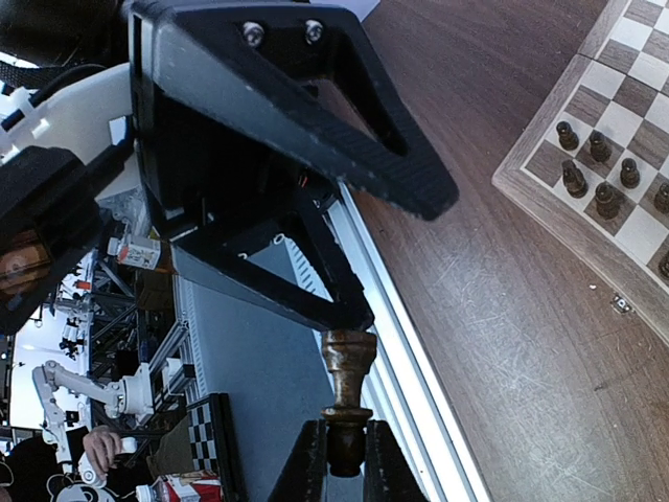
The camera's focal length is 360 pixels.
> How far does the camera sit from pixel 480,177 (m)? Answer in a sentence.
Its depth is about 0.308 meters.
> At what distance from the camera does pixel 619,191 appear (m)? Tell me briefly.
Depth: 0.194 meters.
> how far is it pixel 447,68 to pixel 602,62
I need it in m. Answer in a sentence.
That's roughly 0.184 meters.
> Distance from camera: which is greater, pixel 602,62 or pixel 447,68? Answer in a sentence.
Pixel 447,68 is deeper.
